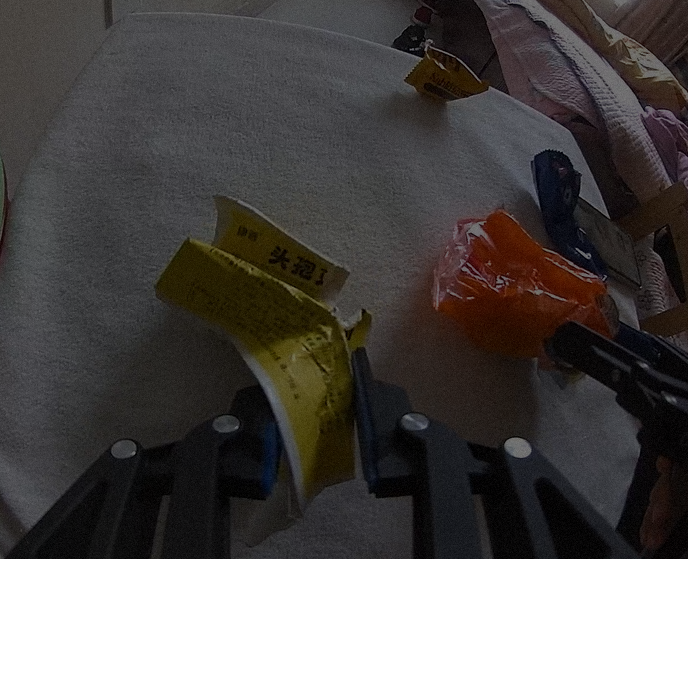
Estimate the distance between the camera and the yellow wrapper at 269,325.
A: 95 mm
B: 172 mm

A: 95 mm

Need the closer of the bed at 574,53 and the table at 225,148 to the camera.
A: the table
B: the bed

A: the table

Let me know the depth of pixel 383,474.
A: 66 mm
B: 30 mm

A: 66 mm

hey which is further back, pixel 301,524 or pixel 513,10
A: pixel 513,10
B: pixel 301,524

A: pixel 513,10

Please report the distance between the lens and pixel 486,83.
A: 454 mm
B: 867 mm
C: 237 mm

C: 237 mm

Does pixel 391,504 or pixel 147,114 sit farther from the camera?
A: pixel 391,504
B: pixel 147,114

B: pixel 147,114

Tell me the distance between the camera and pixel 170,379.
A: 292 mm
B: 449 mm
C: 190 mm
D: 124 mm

D: 124 mm

